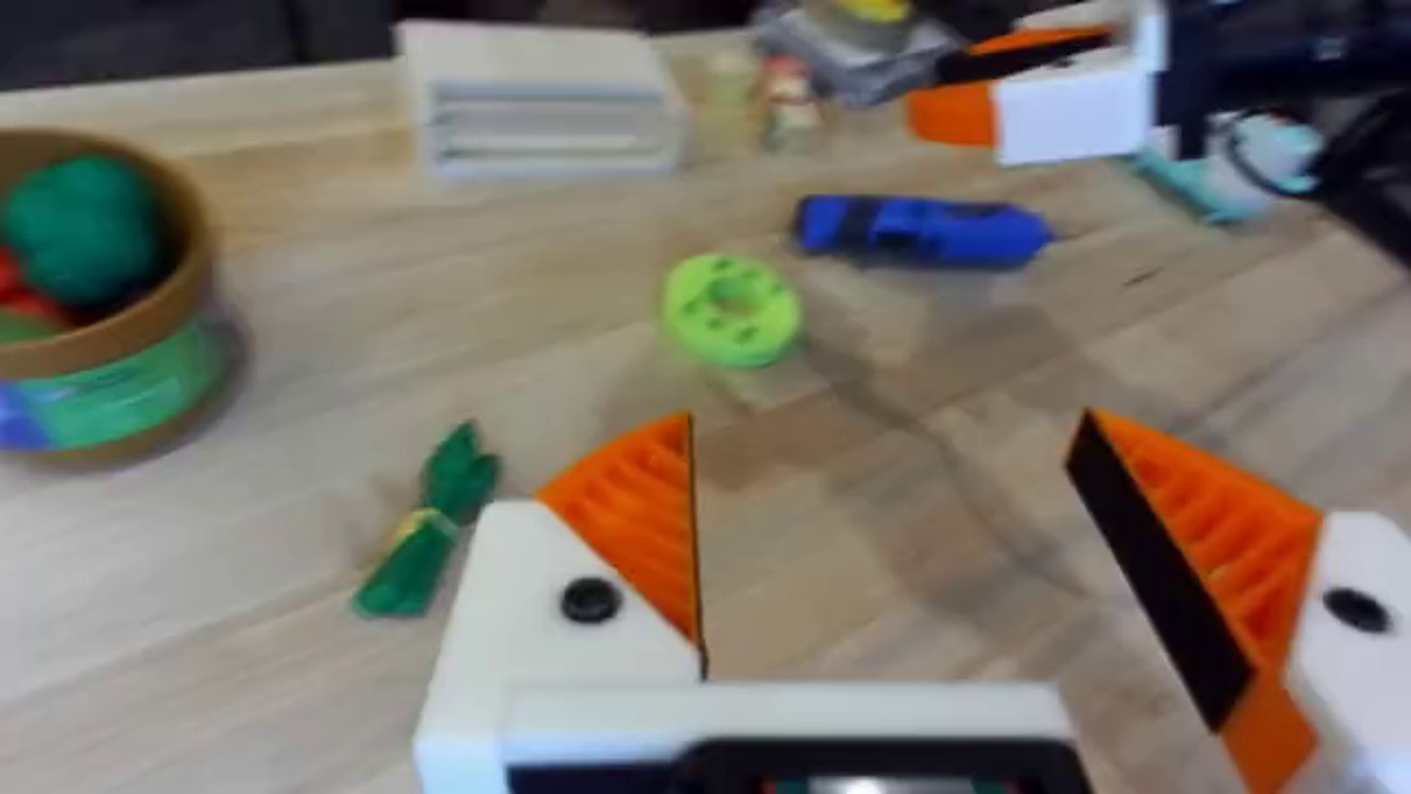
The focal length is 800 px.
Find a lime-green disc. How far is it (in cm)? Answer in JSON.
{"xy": [733, 312], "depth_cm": 52.9}
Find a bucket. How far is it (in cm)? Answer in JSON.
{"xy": [111, 387], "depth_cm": 33.2}
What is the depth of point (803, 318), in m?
0.547
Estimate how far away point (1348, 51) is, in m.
0.325
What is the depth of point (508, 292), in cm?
50.1
